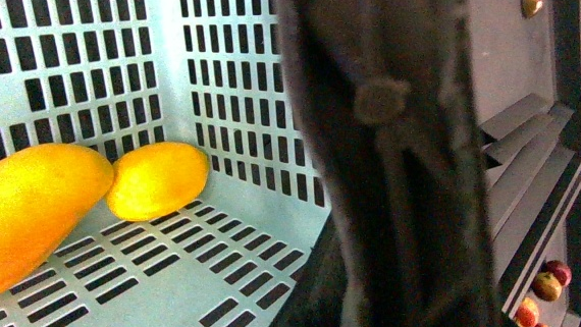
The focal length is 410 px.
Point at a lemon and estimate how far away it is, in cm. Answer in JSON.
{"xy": [161, 176], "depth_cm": 28.9}
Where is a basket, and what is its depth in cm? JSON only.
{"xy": [139, 20], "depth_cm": 30.4}
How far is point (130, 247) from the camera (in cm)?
27.2
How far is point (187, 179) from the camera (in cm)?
30.0
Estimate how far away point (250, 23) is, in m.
0.28
